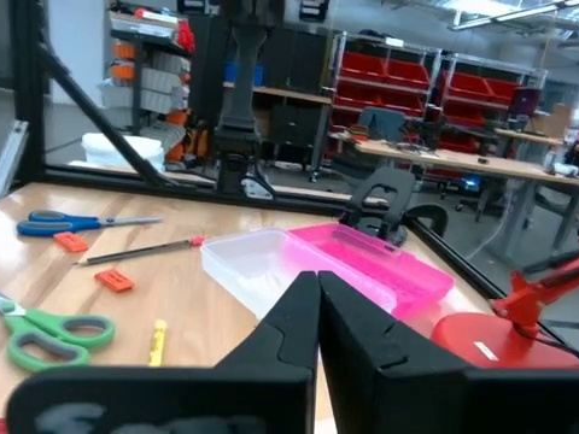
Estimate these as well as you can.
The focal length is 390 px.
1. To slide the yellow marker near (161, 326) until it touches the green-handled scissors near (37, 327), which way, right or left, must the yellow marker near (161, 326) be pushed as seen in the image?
Left
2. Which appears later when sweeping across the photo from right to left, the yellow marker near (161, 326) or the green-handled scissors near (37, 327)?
The green-handled scissors
